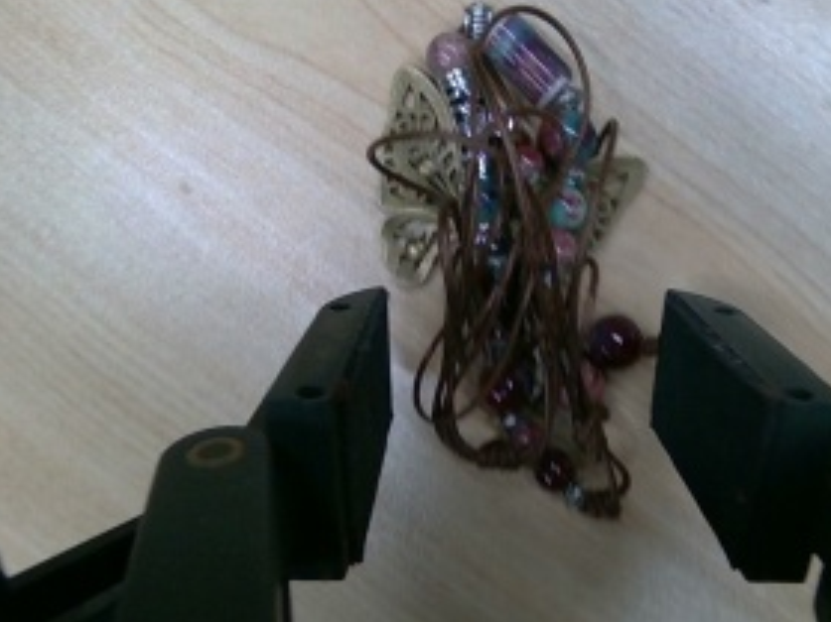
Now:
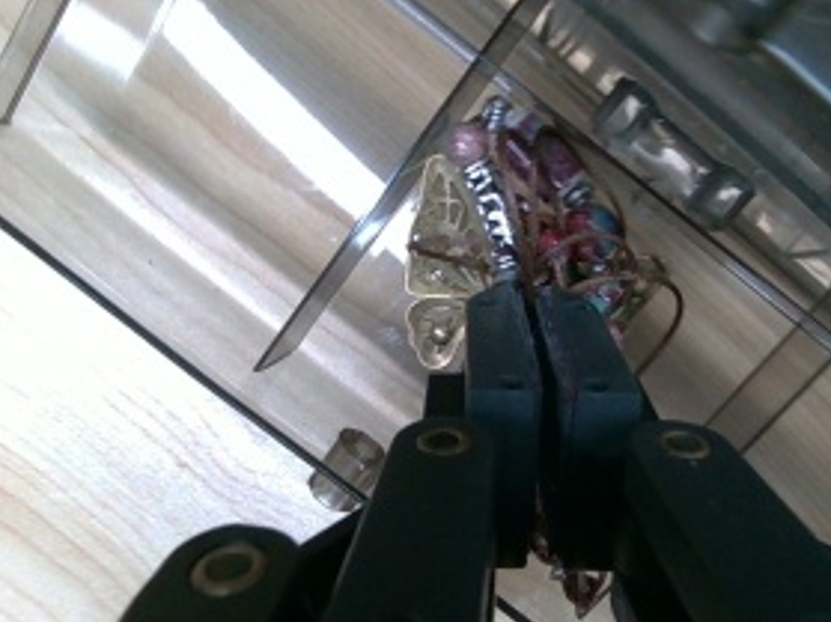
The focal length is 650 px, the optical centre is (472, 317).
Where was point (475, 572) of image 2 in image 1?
on the gripper
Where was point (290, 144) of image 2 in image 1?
out of view
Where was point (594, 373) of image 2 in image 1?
on the gripper
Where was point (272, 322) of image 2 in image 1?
out of view
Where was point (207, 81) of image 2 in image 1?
out of view
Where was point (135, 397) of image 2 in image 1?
out of view
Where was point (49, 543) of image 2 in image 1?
out of view
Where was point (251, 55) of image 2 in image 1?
out of view
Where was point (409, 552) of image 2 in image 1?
on the gripper
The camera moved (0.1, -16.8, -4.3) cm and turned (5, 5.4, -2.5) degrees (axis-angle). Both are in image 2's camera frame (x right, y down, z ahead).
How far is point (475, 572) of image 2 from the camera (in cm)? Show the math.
Match in image 1: it moves with the camera, so can't triangulate
Estimated depth ≈ 5.4 cm
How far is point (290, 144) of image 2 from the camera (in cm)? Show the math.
Match in image 1: out of view, so can't triangulate
Estimated depth ≈ 14.7 cm
